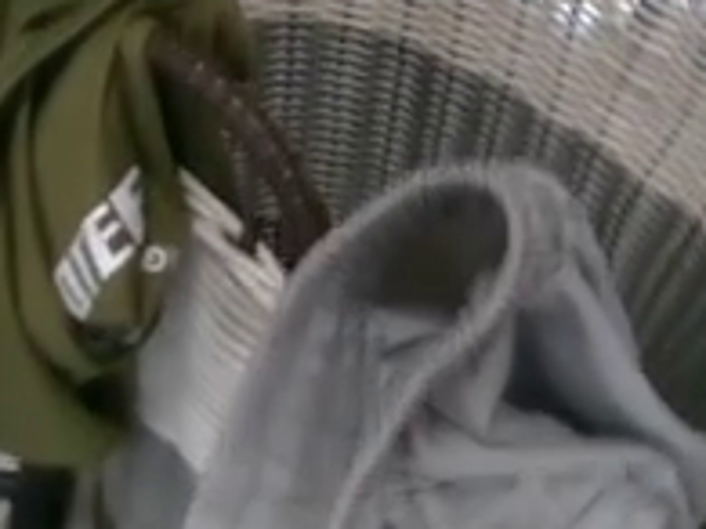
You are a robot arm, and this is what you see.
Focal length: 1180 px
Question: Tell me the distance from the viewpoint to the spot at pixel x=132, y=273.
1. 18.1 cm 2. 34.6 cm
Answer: 2.

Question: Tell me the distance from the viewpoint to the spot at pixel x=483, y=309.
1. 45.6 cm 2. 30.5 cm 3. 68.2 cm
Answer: 2.

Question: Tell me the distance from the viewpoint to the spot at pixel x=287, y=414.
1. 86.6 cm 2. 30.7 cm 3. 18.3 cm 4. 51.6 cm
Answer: 2.

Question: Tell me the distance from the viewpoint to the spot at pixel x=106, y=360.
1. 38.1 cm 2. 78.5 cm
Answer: 1.

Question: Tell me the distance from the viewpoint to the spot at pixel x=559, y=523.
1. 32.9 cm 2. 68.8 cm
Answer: 1.

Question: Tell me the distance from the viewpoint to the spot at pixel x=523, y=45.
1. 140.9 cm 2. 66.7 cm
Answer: 2.

